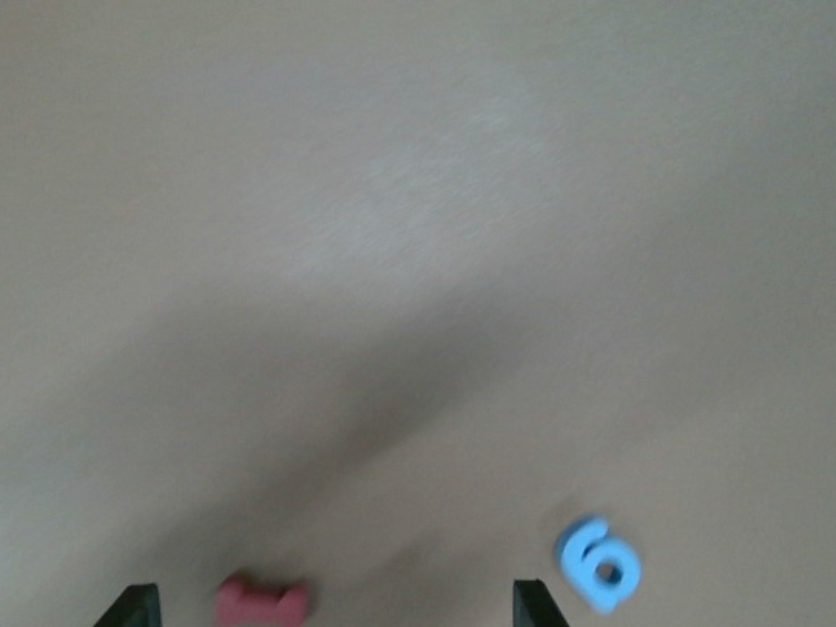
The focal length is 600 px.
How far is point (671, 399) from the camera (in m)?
0.225
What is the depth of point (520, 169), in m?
0.213
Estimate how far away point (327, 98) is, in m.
0.206
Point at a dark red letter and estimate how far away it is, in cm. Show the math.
Location: (262, 604)
Edges: (217, 601), (307, 611)
Span in the image = √((307 - 217)² + (611 - 601)²) = 91 px
Real span ≈ 3.3 cm
Distance from the camera = focal length · real span / span in the image = 600 · 3.3 / 91 = 21.8 cm
